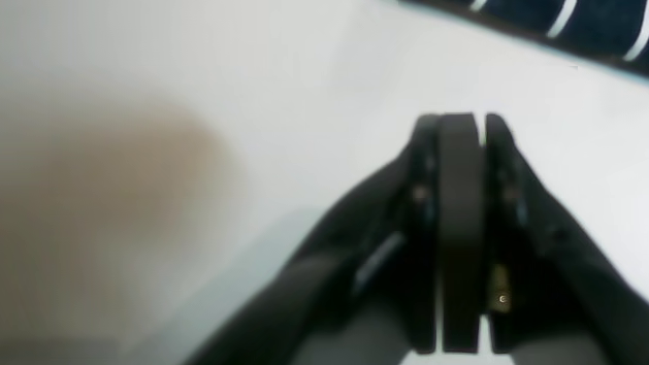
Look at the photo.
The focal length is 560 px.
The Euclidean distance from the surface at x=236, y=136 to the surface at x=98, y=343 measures 2.9 inches.
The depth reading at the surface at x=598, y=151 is 6.7 inches.
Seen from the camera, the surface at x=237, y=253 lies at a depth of 7.1 inches.
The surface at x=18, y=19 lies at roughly 7.6 inches from the camera.
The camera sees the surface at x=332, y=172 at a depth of 7.0 inches.
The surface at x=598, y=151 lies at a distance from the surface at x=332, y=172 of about 3.4 inches.
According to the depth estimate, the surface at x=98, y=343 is 7.2 inches from the camera.
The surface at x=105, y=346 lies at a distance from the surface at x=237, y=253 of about 1.8 inches.
